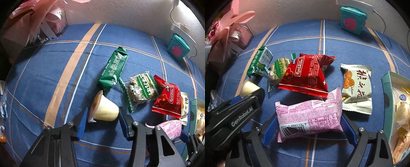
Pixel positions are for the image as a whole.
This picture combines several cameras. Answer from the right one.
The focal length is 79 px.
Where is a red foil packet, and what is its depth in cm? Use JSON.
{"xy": [306, 75], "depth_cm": 9.8}
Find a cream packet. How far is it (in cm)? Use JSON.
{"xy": [357, 88], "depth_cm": 10.5}
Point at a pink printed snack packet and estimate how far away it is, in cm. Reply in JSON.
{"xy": [309, 118], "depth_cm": 8.7}
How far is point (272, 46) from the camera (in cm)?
19.7
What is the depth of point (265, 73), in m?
0.165
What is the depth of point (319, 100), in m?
0.096
